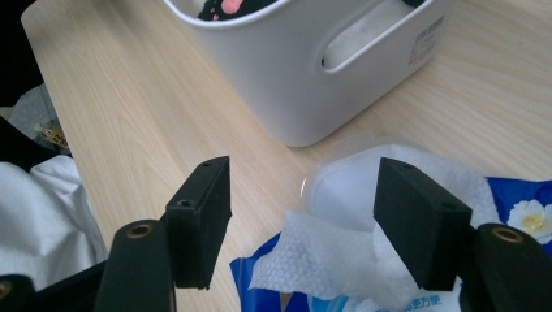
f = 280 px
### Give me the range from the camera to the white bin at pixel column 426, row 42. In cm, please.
~19.9 cm

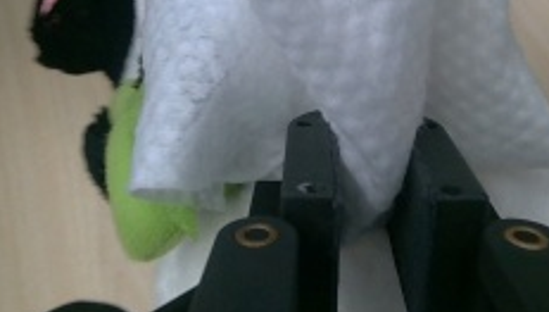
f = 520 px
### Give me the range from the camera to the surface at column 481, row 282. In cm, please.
~7.1 cm

